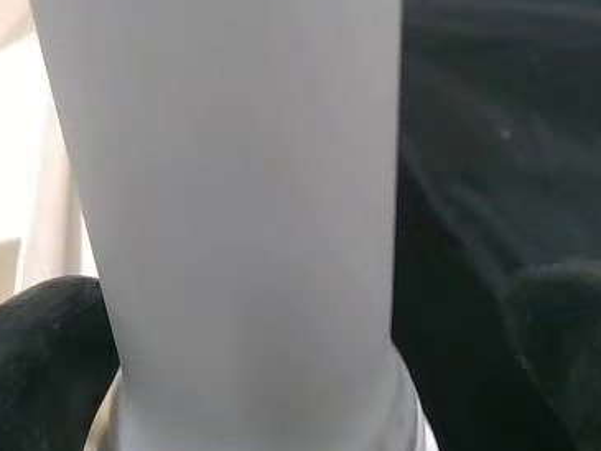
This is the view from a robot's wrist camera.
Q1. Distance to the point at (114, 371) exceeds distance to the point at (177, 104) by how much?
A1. ~2.6 cm

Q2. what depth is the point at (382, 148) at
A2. ~7.0 cm

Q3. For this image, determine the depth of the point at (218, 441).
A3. ~7.8 cm

